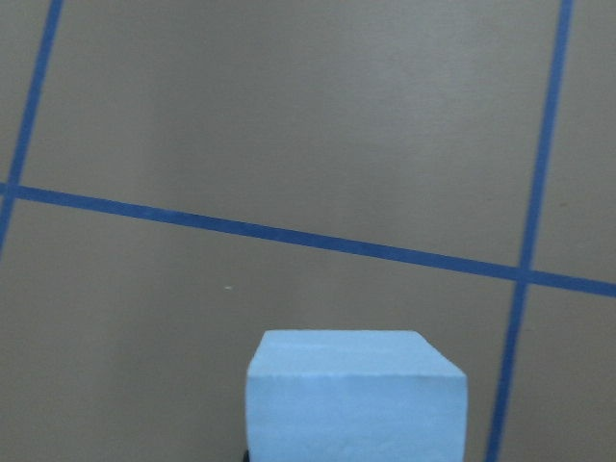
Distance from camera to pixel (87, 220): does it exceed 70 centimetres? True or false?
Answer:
False.
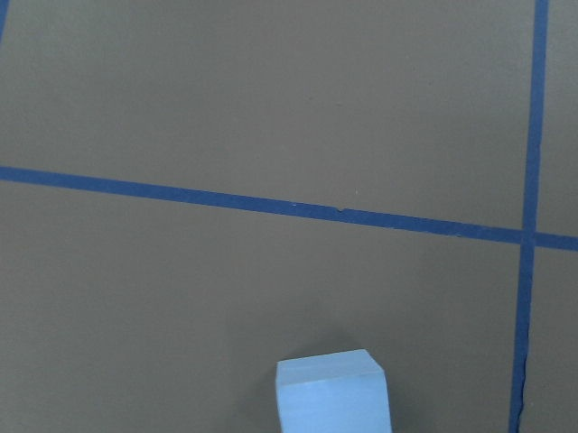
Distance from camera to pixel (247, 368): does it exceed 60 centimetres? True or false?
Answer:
False.
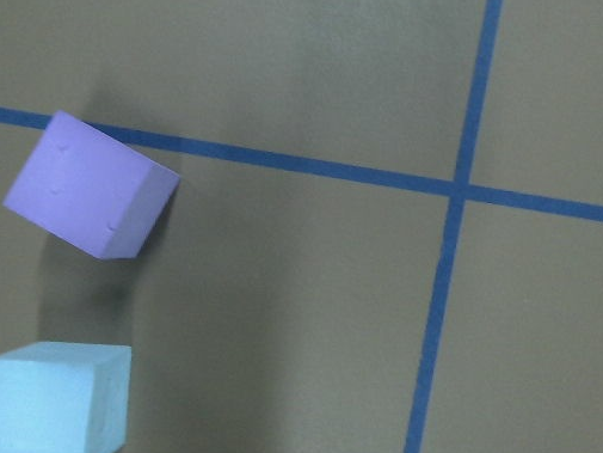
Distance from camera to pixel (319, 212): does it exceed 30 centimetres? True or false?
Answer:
True.
